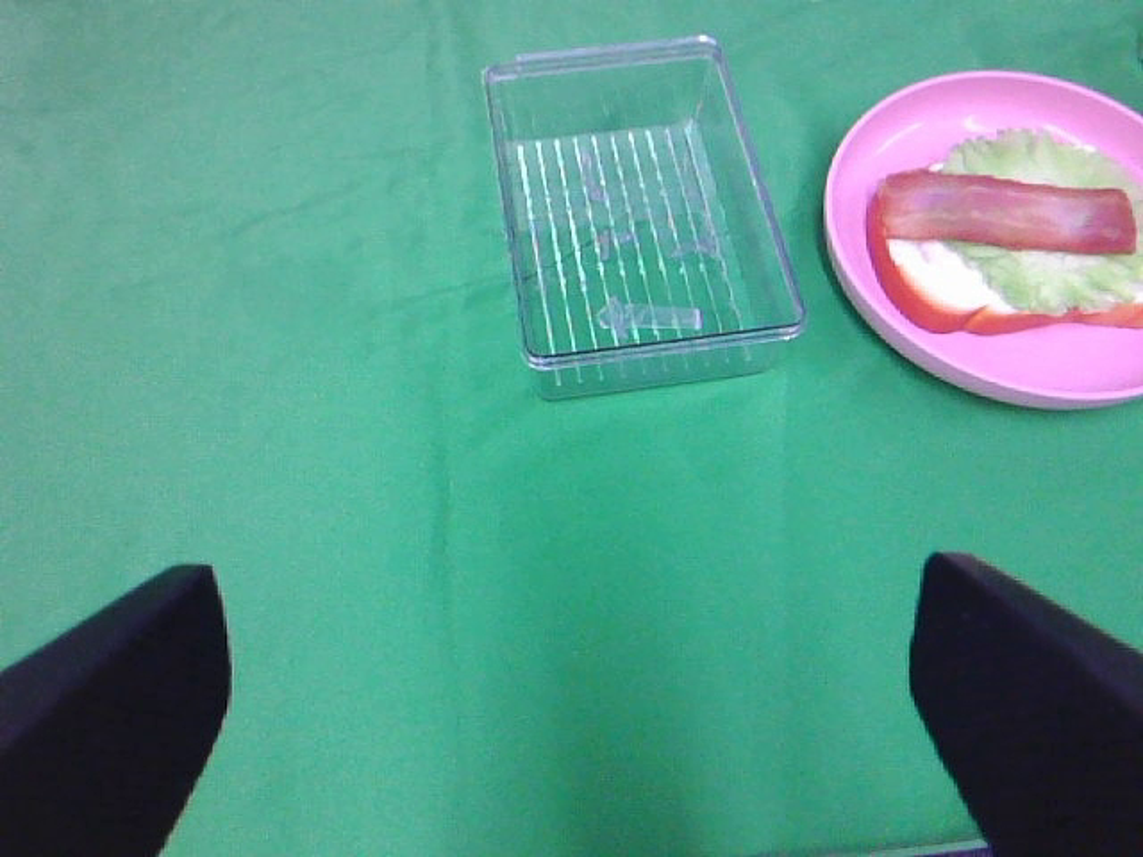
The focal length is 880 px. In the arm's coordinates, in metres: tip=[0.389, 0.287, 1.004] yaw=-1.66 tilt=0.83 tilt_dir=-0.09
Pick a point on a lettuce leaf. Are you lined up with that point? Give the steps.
Lettuce leaf: pixel (1038, 281)
Spot straight below the gripper: (551, 764)
Gap right in the image ≈ 0.240 m
Gap up in the image ≈ 0.223 m
Image right, in the arm's axes = (cos(yaw), sin(yaw)) = (cos(-1.66), sin(-1.66)) = (-0.089, -0.996)
Image up, in the arm's axes = (-sin(yaw), cos(yaw)) = (0.996, -0.089)
Move = gap right · image right + gap up · image up = 0.240 · (-0.089, -0.996) + 0.223 · (0.996, -0.089) = (0.201, -0.259) m
New position = tip + move = (0.389, 0.287) + (0.201, -0.259) = (0.590, 0.028) m
Length of the move = √(0.201² + (-0.259)²) = 0.328 m
Lined up (within 0.02 m)? 0.328 ≥ 0.02, so no
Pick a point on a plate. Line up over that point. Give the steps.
Plate: pixel (1058, 366)
Spot straight below the gripper: (551, 764)
Gap right in the image ≈ 0.250 m
Gap up in the image ≈ 0.186 m
Image right, in the arm's axes = (cos(yaw), sin(yaw)) = (cos(-1.66), sin(-1.66)) = (-0.089, -0.996)
Image up, in the arm's axes = (-sin(yaw), cos(yaw)) = (0.996, -0.089)
Move = gap right · image right + gap up · image up = 0.250 · (-0.089, -0.996) + 0.186 · (0.996, -0.089) = (0.163, -0.266) m
New position = tip + move = (0.389, 0.287) + (0.163, -0.266) = (0.552, 0.021) m
Length of the move = √(0.163² + (-0.266)²) = 0.312 m
Lined up already (within 0.02 m)? 0.312 ≥ 0.02, so no
